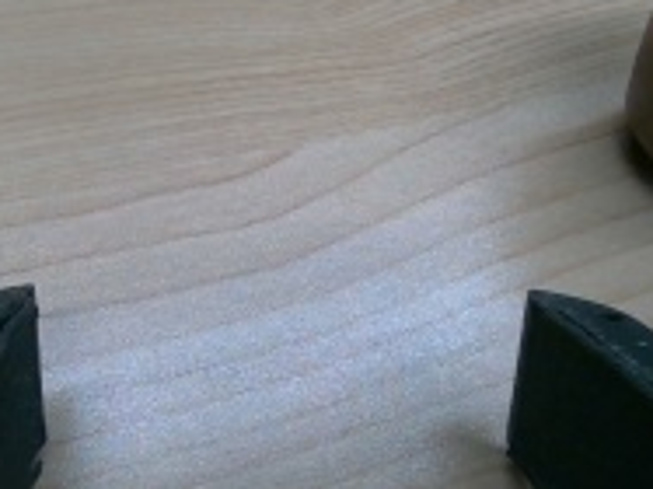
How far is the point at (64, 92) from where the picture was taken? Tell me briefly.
The camera sees the point at (64, 92) at a depth of 138 millimetres.
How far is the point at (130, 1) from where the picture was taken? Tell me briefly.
The camera sees the point at (130, 1) at a depth of 153 millimetres.
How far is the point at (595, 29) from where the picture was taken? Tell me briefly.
The camera sees the point at (595, 29) at a depth of 168 millimetres.
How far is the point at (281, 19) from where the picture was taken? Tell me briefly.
The camera sees the point at (281, 19) at a depth of 156 millimetres.
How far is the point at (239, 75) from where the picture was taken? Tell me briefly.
The camera sees the point at (239, 75) at a depth of 146 millimetres.
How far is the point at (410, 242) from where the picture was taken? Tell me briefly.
The camera sees the point at (410, 242) at a depth of 131 millimetres.
